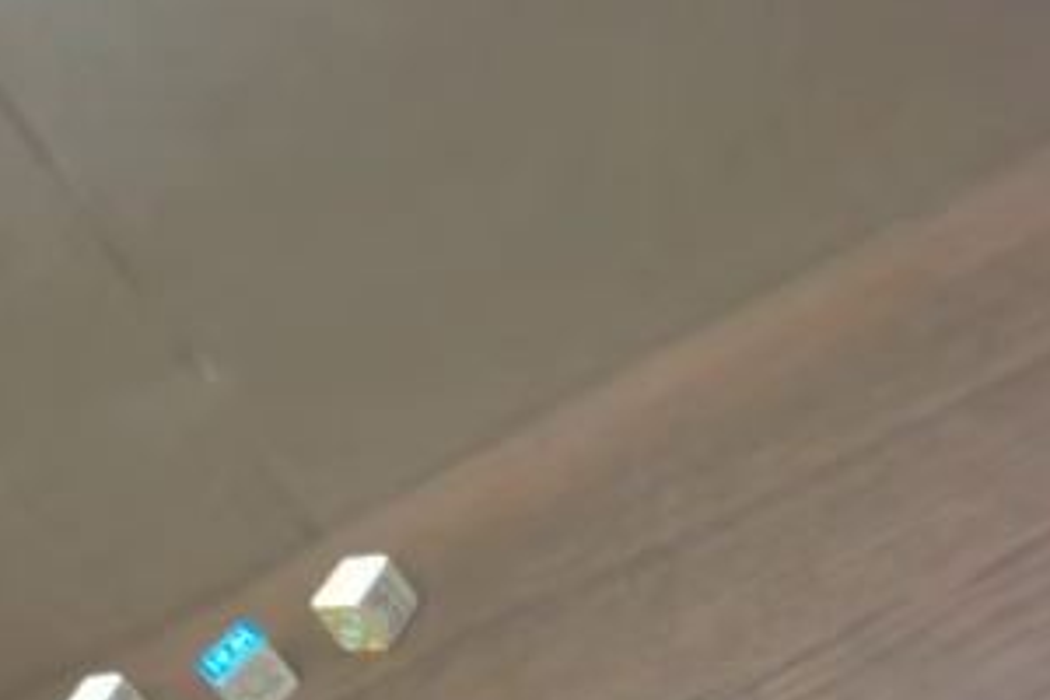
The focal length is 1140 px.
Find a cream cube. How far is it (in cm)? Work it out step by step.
Position in the image: (369, 600)
Opposite edges: (332, 637), (396, 572)
Size in the image = sqrt((396 - 332)^2 + (637 - 572)^2) = 91 px
Physical size ≈ 4.1 cm
Distance from the camera = focal length * physical size / size in the image = 1140 * 4.1 / 91 = 51.4 cm
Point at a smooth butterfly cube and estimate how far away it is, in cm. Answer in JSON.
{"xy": [243, 670], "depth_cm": 50.8}
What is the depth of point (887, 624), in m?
0.354
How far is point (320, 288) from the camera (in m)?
0.596
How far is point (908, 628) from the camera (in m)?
0.347
